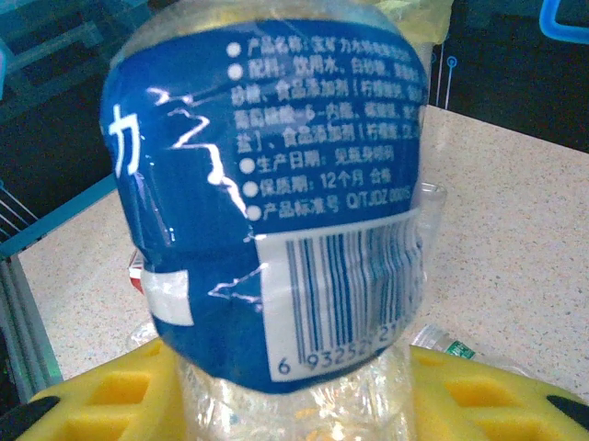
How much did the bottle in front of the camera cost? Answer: I can't tell the bottle's price from this photo.
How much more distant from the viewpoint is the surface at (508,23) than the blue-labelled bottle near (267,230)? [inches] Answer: approx. 17 inches
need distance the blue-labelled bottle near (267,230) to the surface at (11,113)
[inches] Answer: approx. 29 inches
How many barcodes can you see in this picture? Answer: Just one
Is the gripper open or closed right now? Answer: It is partly open, with its fingers spread apart on either side of the bottle.
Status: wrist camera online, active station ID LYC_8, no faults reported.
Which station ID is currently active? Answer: The active station ID is LYC_8.
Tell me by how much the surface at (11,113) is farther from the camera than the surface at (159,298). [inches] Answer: approx. 21 inches
